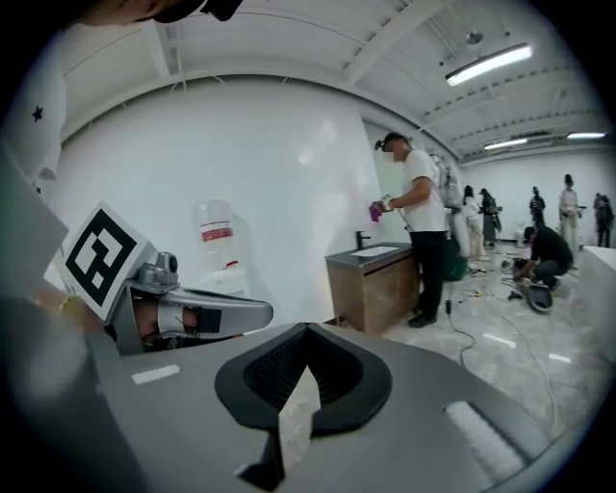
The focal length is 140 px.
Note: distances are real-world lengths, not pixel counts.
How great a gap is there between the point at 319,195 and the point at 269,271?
2.350 feet

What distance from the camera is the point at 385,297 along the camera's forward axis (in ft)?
3.132

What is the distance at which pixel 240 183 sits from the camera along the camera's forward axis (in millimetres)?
924

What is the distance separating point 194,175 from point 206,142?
275 millimetres

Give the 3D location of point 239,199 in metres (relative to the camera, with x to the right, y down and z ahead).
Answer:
(-0.487, -0.346, 0.937)

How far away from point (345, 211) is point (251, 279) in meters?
0.962

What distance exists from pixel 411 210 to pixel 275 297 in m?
1.220

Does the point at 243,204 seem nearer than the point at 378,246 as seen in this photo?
Yes

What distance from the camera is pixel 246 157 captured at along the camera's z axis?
917 millimetres

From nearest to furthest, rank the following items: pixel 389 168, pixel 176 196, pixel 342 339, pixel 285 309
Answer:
pixel 342 339, pixel 176 196, pixel 285 309, pixel 389 168

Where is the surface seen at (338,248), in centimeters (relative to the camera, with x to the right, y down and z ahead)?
(26.0, -0.1, 126.3)

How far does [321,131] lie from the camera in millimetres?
1102

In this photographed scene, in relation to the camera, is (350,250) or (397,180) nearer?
(350,250)

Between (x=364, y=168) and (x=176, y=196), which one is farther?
(x=364, y=168)

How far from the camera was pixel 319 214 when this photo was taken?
1170 mm

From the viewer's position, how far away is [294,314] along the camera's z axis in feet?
3.896

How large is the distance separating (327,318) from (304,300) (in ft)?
1.040

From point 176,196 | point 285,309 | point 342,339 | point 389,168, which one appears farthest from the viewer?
point 389,168

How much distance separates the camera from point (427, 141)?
1.827 meters

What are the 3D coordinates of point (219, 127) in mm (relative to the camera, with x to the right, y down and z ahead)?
(-670, -919, 808)

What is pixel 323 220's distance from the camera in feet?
3.901

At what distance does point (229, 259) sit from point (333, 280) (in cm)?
81.1

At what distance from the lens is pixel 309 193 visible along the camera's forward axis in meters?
1.121
